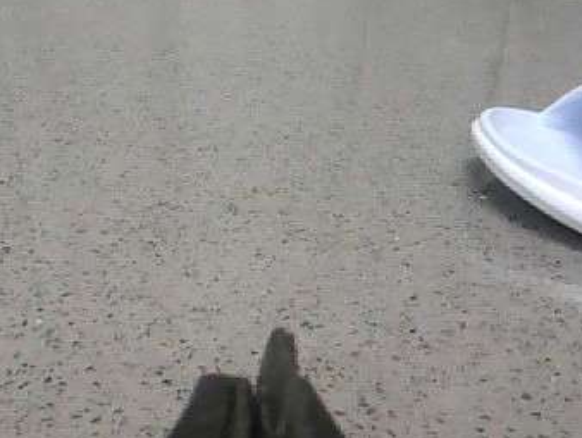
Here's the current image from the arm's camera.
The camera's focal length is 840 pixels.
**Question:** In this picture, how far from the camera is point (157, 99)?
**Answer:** approx. 44.4 cm

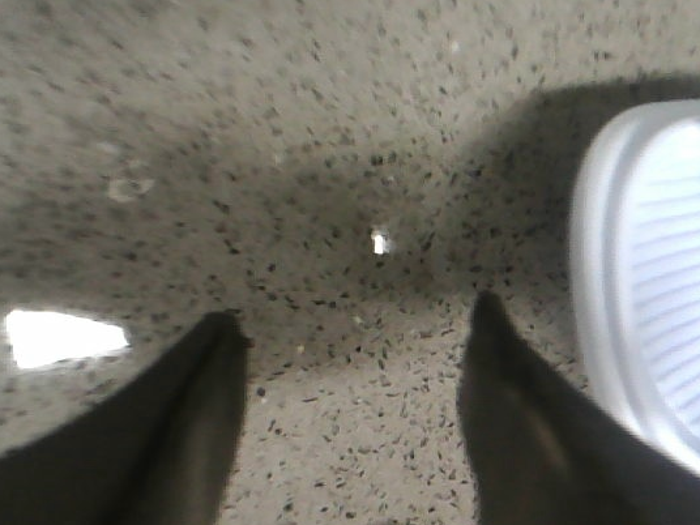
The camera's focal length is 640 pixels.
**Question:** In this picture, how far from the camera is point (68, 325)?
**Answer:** approx. 15.6 cm

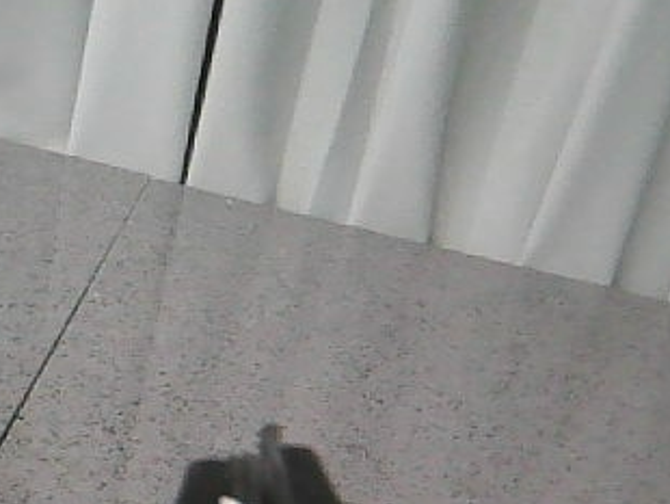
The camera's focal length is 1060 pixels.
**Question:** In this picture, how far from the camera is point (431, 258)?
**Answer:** approx. 77.6 cm

